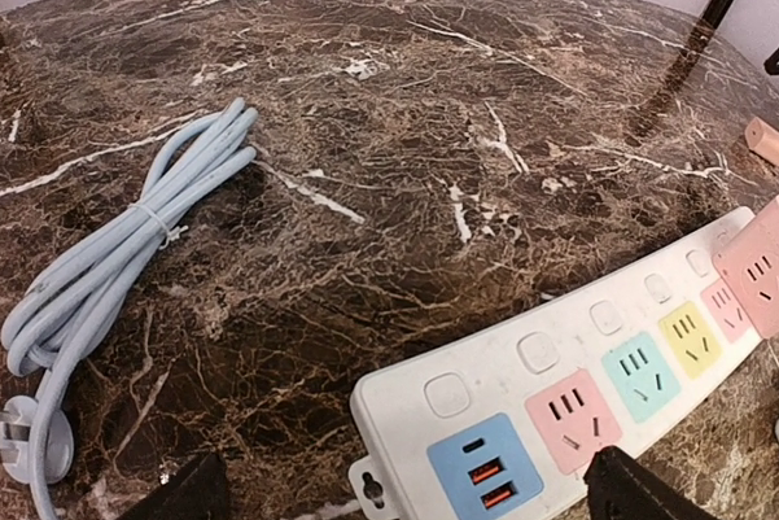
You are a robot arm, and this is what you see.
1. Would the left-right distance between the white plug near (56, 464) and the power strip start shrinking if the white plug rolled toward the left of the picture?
No.
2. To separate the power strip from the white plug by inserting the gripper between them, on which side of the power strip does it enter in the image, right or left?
Left.
